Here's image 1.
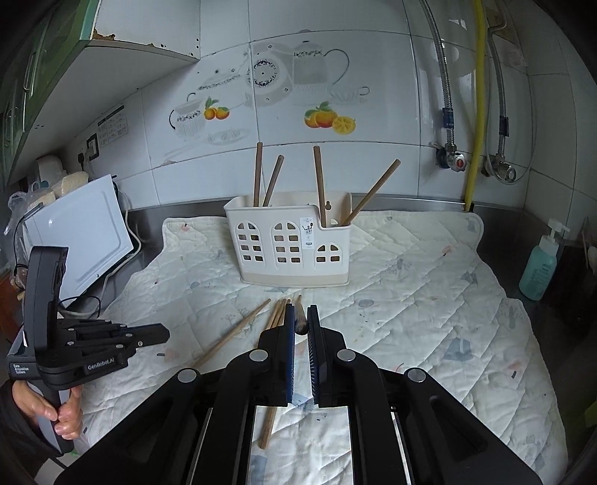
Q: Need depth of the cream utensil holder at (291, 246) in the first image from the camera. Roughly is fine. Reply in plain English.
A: That's 350 mm.
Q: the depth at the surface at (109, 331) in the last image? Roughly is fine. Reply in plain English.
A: 168 mm from the camera.
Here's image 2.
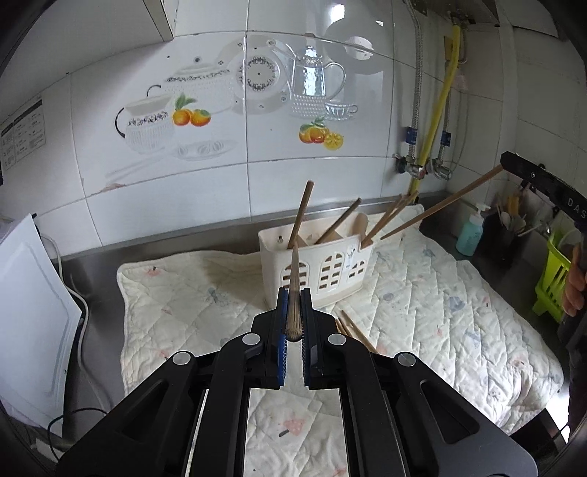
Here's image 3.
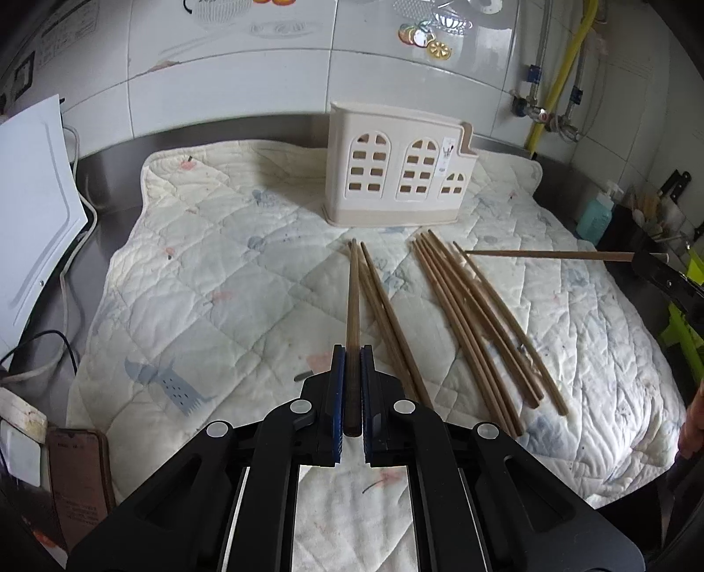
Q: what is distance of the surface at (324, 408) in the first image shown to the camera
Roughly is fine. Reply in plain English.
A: Around 198 mm.
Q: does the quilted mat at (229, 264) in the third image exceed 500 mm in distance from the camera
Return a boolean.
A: False
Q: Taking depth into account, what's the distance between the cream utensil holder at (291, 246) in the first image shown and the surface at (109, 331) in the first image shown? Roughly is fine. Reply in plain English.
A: It's about 275 mm.
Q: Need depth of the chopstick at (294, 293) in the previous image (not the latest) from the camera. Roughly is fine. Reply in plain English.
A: About 123 mm from the camera.
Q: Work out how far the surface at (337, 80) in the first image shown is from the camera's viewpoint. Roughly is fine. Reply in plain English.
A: Roughly 344 mm.
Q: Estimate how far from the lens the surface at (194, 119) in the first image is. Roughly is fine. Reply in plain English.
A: The surface at (194, 119) in the first image sits about 428 mm away.
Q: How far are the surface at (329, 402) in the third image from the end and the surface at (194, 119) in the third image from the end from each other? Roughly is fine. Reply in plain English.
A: Straight line: 569 mm.
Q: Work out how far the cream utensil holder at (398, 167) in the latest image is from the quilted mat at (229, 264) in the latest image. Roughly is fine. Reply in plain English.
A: Around 211 mm, point to point.
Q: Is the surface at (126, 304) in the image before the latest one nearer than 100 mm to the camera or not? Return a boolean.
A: False
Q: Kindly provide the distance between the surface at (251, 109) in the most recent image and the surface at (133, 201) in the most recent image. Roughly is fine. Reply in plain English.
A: Around 260 mm.
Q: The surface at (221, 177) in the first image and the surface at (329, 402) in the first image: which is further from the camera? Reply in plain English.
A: The surface at (221, 177) in the first image, it's more distant.
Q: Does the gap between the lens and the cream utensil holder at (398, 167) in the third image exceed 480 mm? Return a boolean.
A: False
